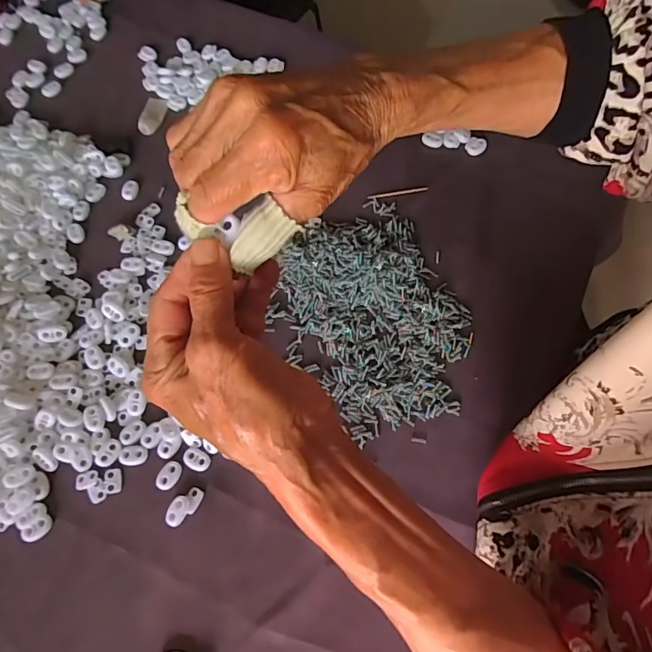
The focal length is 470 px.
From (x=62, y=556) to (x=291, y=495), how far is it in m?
0.257

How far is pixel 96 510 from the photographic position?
1.202 feet

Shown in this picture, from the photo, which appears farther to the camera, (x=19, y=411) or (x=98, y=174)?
(x=98, y=174)

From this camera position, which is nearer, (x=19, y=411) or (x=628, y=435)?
(x=628, y=435)

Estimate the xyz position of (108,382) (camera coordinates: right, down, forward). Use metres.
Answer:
(-0.189, 0.049, 0.407)

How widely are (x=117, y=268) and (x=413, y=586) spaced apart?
38.0 centimetres

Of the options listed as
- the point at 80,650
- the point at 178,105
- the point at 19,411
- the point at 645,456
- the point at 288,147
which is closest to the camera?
the point at 288,147

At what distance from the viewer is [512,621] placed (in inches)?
8.90

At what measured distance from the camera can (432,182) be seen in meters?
0.486

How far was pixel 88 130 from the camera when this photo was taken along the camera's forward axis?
1.695ft

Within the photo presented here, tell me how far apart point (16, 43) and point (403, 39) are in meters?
1.723

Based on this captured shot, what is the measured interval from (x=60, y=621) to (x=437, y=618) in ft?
0.934

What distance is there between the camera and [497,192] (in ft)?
1.595

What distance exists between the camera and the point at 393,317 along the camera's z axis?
42.6cm

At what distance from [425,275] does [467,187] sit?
118mm

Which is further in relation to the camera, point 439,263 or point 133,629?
point 439,263

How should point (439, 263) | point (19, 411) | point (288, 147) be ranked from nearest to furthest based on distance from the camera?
1. point (288, 147)
2. point (19, 411)
3. point (439, 263)

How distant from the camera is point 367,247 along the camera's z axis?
1.470 ft

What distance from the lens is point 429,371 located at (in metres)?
0.405

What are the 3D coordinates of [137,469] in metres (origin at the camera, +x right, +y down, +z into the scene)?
(-0.151, 0.115, 0.376)

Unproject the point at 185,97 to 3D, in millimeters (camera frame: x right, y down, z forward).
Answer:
(-161, -261, 536)

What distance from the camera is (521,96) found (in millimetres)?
267

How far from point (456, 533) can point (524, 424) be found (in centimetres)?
11.0
